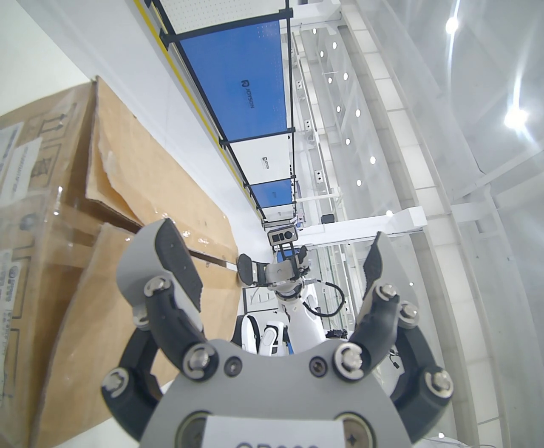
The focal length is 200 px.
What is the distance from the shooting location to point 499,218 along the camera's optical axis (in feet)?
11.12

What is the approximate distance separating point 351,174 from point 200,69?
587.2 cm

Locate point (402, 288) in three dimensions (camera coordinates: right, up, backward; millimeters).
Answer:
(54, -28, -86)

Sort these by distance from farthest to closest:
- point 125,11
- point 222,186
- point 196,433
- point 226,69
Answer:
point 222,186
point 226,69
point 125,11
point 196,433

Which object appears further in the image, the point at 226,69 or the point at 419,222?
the point at 419,222

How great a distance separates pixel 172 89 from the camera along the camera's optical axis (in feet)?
5.95

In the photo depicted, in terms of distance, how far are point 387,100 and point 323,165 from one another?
2.58 m

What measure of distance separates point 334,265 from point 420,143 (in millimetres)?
4188

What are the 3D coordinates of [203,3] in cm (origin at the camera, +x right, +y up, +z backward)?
(-60.8, 179.5, -151.4)

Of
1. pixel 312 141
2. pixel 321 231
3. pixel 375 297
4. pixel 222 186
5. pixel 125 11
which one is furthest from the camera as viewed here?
pixel 312 141

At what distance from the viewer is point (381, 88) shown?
512.5 centimetres

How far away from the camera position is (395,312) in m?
0.07

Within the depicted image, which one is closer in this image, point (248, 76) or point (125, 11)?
point (125, 11)

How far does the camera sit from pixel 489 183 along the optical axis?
3.53 metres

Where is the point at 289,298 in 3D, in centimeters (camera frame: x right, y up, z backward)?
(2.6, -16.3, -44.4)

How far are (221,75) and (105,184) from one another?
2.57 meters

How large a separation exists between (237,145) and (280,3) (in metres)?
1.84

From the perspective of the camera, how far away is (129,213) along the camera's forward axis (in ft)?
0.48

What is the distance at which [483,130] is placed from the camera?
334.2cm

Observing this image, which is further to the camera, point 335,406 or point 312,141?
point 312,141

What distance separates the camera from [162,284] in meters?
0.08

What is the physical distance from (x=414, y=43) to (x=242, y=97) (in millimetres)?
4821

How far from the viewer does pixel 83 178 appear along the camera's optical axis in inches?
4.97
